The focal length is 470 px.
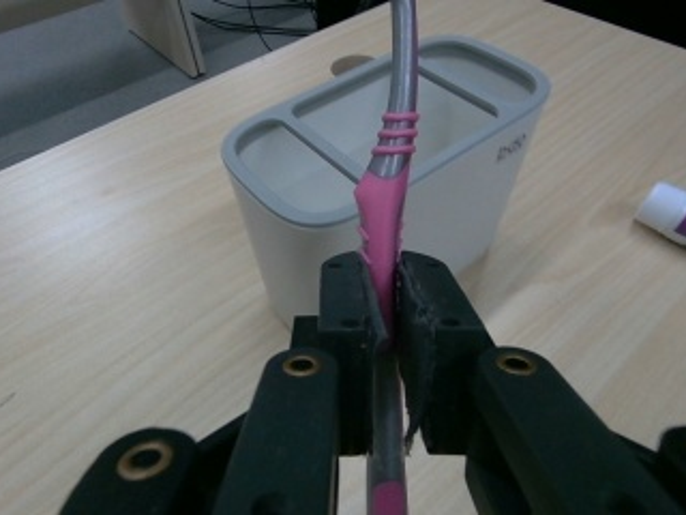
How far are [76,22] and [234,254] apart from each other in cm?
228.4

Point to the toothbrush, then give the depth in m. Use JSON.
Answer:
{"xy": [382, 215], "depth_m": 0.100}

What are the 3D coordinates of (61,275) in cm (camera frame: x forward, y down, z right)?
(29.8, 1.2, -18.2)

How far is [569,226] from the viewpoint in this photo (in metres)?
0.31

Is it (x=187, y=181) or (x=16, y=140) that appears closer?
(x=187, y=181)

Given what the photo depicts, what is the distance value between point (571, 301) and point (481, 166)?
0.393 feet

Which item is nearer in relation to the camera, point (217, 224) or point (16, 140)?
point (217, 224)

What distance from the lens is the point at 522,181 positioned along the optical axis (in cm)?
34.4

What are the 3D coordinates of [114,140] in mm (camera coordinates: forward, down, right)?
(390, -98, -192)

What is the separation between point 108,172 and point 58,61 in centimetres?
186.2

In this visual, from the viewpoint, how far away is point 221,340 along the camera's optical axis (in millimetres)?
265

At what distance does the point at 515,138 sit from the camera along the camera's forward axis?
0.21m

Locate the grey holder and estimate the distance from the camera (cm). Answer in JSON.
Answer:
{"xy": [446, 202], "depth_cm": 21.0}

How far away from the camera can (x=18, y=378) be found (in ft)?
0.83

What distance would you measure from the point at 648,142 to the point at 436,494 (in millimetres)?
324

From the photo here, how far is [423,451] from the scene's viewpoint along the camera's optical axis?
0.22 meters

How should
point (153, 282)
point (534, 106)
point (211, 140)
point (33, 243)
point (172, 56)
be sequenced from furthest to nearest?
point (172, 56) → point (211, 140) → point (33, 243) → point (153, 282) → point (534, 106)

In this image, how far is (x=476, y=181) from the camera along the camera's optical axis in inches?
8.51

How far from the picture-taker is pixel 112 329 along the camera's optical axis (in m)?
0.27
